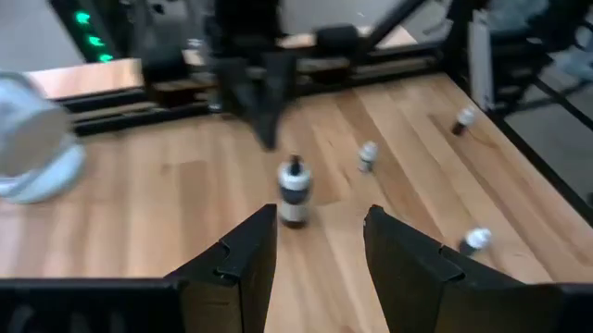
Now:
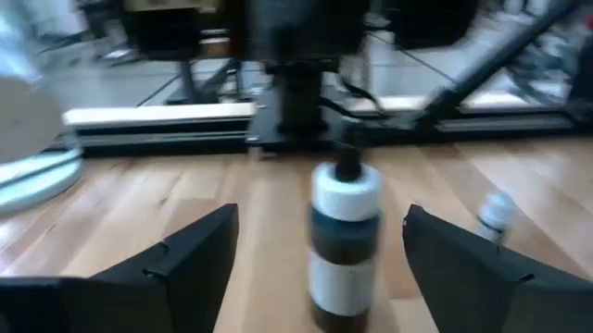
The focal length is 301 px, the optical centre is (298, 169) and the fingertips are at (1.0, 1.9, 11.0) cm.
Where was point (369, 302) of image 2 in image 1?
[307, 211]
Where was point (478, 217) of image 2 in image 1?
[360, 157]
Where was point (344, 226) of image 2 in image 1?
[298, 193]
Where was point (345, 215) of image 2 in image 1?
[298, 190]
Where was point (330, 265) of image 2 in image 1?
[291, 205]
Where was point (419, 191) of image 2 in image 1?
[331, 133]
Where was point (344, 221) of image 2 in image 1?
[298, 192]
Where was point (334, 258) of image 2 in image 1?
[293, 203]
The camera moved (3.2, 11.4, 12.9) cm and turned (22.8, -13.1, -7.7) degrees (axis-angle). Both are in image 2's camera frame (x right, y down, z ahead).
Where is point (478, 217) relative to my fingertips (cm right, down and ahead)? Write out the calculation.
Match in image 1: (360, 157)
Lens distortion: small
Without the rotation = (360, 157) rotated by (-22.8, 13.1, 7.7) degrees = (438, 302)
Disparity in y = 302 - 217 = 85 px
Pixels from centre = 302 - 169 = 133 px
Depth = (focal length * move down - pixels from centre * move ahead) / disparity = (301 * 11.4 - 133 * 12.9) / 85 = (3431.4 - 1715.7) / 85 = 1715.7 / 85 = 20.2 cm
Right of the camera = (x - centre x) * depth / focal length = (478 - 298) * 20.2 / 301 = 12.1 cm
Down from the camera = (y - centre y) * depth / focal length = (217 - 169) * 20.2 / 301 = 3.2 cm
Offset = (right, down, depth) - fingertips = (12.1, 3.2, 20.2) - (1.0, 1.9, 11.0) = (11.1, 1.3, 9.2) cm
Between the fingers? no
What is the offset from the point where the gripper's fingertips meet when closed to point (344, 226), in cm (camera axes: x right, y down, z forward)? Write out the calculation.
Match in image 1: (298, 193)
Lens distortion: small
Without the rotation = (298, 193) rotated by (-22.8, 13.1, 7.7) degrees = (360, 332)
Disparity in y = 332 - 226 = 106 px
Pixels from centre = 332 - 169 = 163 px
Depth = (focal length * move down - pixels from centre * move ahead) / disparity = (301 * 11.4 - 163 * 12.9) / 106 = (3431.4 - 2102.7) / 106 = 1328.7 / 106 = 12.5 cm
Right of the camera = (x - centre x) * depth / focal length = (344 - 298) * 12.5 / 301 = 1.9 cm
Down from the camera = (y - centre y) * depth / focal length = (226 - 169) * 12.5 / 301 = 2.4 cm
Offset = (right, down, depth) - fingertips = (1.9, 2.4, 12.5) - (1.0, 1.9, 11.0) = (0.9, 0.5, 1.5) cm
Between the fingers? maybe
